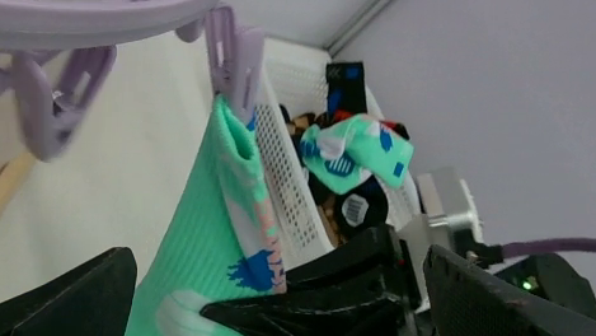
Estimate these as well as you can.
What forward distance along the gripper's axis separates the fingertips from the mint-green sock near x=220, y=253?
8.4 cm
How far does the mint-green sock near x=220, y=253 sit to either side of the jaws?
3.2 cm left
